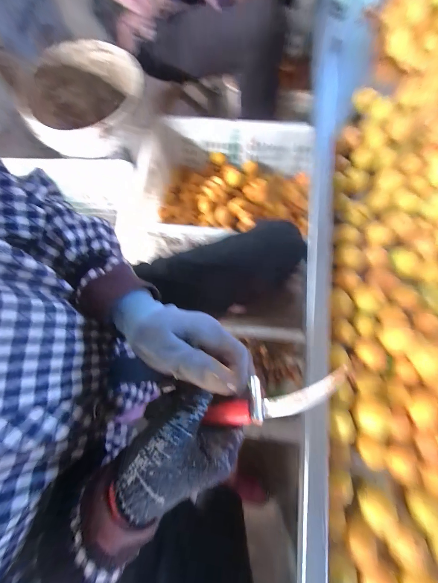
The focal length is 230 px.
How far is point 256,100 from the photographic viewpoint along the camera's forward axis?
2.266ft

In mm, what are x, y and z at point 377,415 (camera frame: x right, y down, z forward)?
(203, 159, 293)

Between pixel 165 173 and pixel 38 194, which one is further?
pixel 165 173

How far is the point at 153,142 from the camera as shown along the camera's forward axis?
2.053ft

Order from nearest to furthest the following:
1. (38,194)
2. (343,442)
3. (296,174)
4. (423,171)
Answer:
(38,194), (343,442), (423,171), (296,174)

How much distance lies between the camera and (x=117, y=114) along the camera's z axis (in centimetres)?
54.8

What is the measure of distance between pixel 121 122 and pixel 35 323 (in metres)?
0.594

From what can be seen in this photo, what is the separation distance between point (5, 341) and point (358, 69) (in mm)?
923

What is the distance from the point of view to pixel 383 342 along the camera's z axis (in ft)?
1.046

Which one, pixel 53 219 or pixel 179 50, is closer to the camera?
pixel 53 219

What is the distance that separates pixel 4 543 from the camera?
163 mm

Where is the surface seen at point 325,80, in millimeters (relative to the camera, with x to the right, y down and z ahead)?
(297, -592, 642)

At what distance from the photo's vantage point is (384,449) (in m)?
0.288

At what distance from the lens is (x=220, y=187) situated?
70.0 cm

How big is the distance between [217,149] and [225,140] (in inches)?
1.77

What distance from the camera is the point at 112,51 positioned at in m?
0.632

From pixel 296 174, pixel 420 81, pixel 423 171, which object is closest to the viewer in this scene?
pixel 423 171

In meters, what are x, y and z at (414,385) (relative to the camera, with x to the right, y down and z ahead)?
(0.263, 0.126, 0.308)

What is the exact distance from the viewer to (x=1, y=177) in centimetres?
21.3

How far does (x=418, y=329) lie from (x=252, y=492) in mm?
618

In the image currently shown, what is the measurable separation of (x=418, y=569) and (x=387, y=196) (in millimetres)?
500

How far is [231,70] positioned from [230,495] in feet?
3.438

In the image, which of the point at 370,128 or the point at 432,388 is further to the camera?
the point at 370,128
